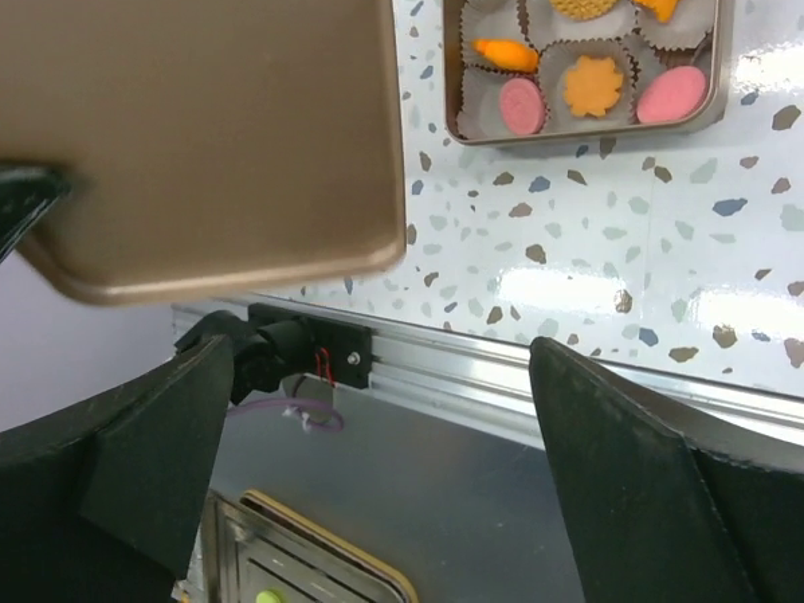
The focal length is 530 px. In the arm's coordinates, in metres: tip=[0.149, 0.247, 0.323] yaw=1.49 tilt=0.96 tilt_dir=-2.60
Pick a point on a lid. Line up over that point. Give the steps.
Lid: at (211, 98)
Spot straight below the gripper: (655, 266)
Gap right in the picture: about -0.101 m
Gap up in the picture: about 0.085 m
Picture right, in the arm's axes = (cos(yaw), sin(yaw)) = (cos(1.49), sin(1.49)) = (0.081, 0.997)
Picture up, in the arm's axes = (-sin(yaw), cos(yaw)) = (-0.997, 0.081)
Move = gap right * picture right + gap up * picture up = -0.101 * (0.081, 0.997) + 0.085 * (-0.997, 0.081) = (-0.093, -0.094) m
Goal = tip + move = (0.149, 0.247) + (-0.093, -0.094) = (0.056, 0.153) m
Length of the move = sqrt((-0.093)^2 + (-0.094)^2) = 0.132 m
Lined up to begin with (within 0.02 m)? 0.132 >= 0.02, so no
